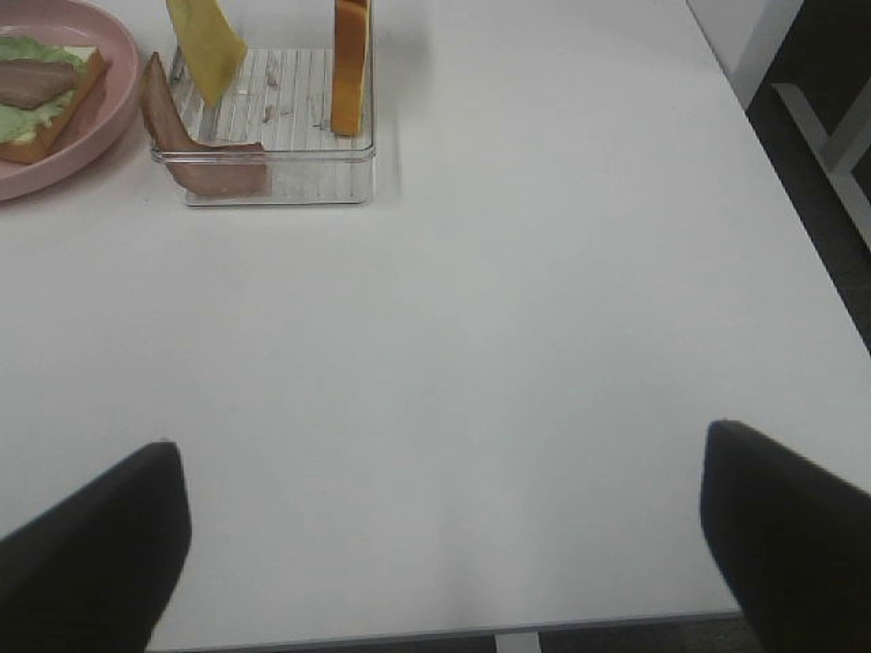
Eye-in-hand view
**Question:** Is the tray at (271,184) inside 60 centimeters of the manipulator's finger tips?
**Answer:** Yep.

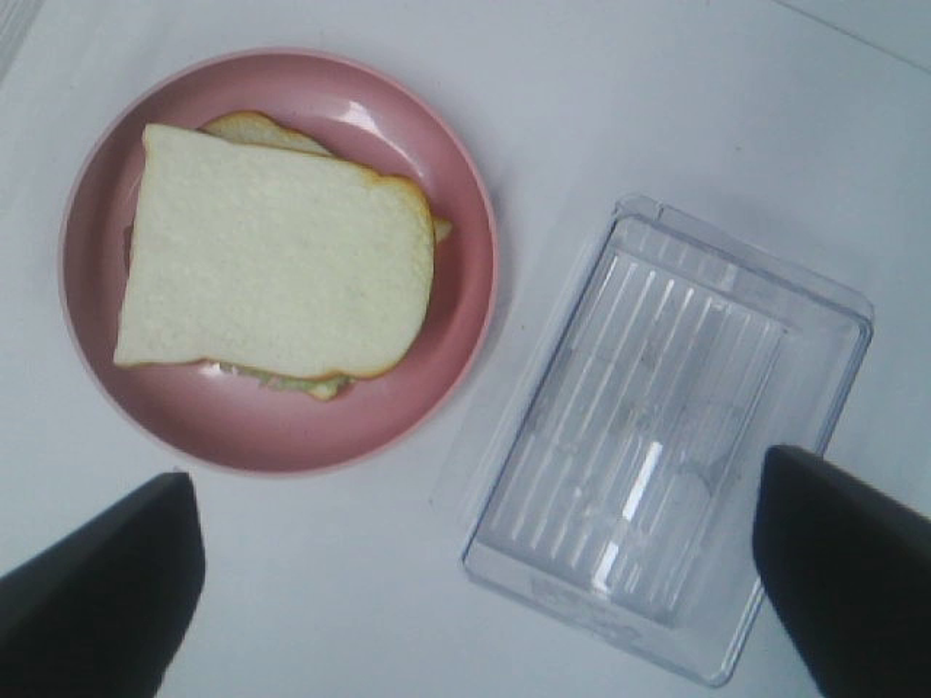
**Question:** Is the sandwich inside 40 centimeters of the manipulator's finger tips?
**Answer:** Yep.

